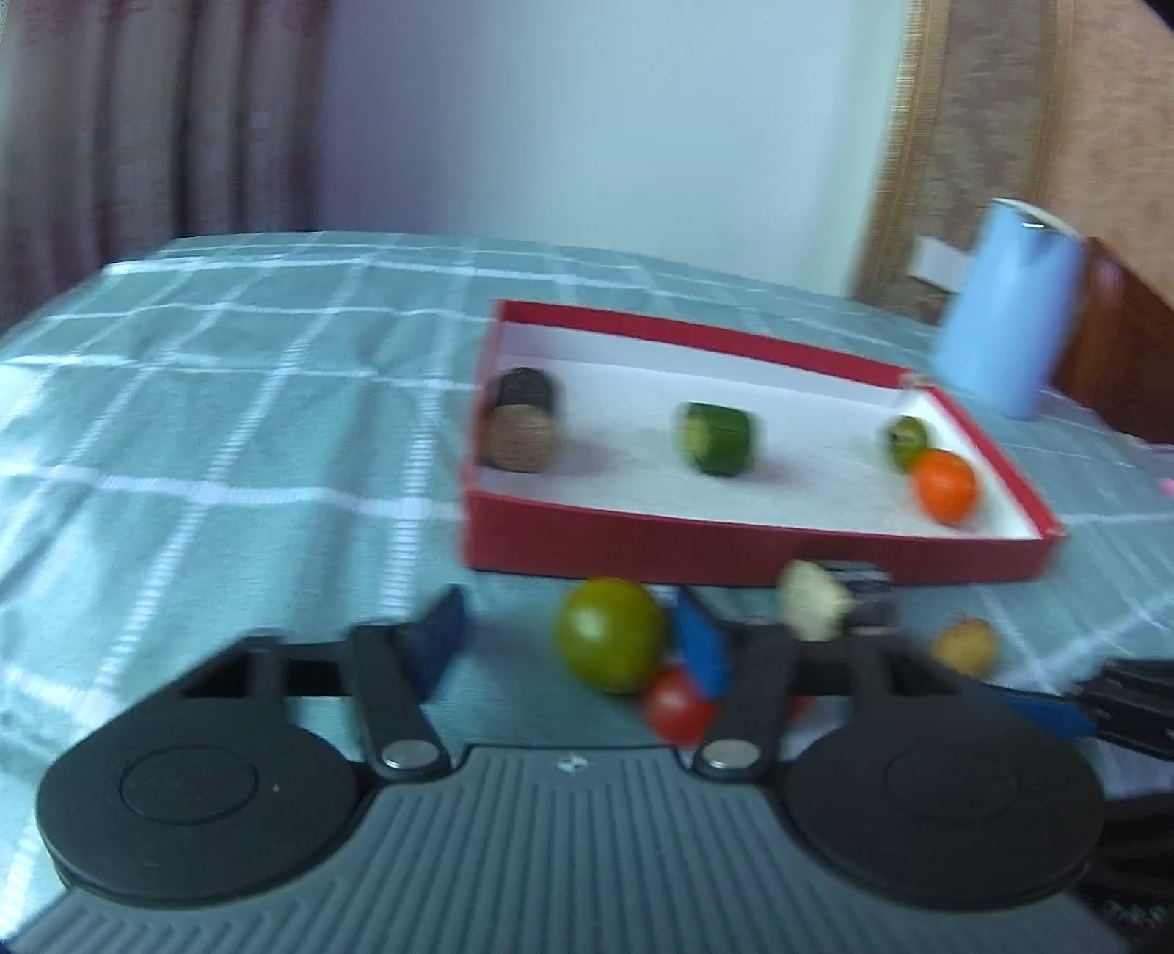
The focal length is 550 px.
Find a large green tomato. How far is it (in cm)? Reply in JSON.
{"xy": [610, 644], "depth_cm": 13.9}
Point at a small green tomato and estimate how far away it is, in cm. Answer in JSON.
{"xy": [903, 439], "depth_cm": 27.8}
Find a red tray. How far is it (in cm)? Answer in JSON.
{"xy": [749, 544], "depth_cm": 17.7}
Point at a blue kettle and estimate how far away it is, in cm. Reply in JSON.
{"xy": [1009, 309], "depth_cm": 42.7}
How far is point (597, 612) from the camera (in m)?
0.144
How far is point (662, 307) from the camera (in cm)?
45.4
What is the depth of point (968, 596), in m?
0.207
